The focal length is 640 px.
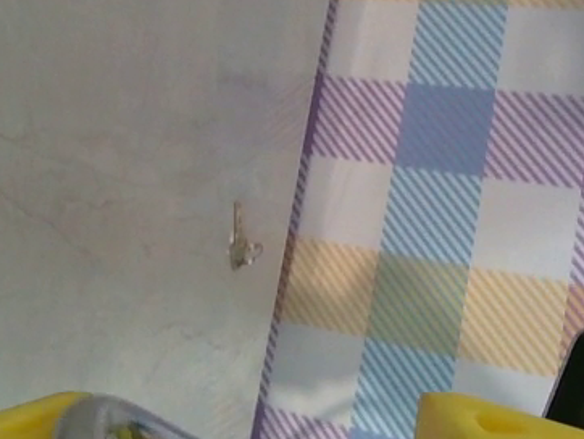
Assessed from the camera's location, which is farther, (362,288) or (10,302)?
(362,288)

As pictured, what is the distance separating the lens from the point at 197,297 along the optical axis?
41.6 centimetres

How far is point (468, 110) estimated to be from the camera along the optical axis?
64.0 cm

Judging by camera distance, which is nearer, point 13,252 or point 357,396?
point 13,252

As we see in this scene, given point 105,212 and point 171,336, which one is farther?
point 171,336

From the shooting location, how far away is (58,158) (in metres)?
0.256

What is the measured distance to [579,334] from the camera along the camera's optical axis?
156 millimetres

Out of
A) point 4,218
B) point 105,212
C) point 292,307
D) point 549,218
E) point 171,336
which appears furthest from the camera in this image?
point 292,307

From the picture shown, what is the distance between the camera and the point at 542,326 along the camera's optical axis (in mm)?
602

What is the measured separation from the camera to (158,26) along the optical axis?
0.313 m

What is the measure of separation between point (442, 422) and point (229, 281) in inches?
15.42

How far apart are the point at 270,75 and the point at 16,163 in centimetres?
27.9

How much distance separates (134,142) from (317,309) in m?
0.385

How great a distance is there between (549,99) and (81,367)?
1.674 feet

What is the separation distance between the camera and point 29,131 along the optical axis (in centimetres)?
23.6

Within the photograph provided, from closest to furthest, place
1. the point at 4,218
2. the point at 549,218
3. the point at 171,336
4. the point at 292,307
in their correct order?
1. the point at 4,218
2. the point at 171,336
3. the point at 549,218
4. the point at 292,307

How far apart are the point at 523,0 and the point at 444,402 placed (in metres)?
0.637

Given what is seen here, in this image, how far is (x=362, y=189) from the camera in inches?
25.96

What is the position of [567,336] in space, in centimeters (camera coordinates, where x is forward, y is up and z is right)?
(59.6, -10.6, 24.9)

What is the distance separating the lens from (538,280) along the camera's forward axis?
0.607m

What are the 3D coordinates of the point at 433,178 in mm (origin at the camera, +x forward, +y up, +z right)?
(642, 42, 140)

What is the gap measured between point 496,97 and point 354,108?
141mm

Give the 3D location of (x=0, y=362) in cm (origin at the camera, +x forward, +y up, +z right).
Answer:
(24.2, -5.6, -11.3)
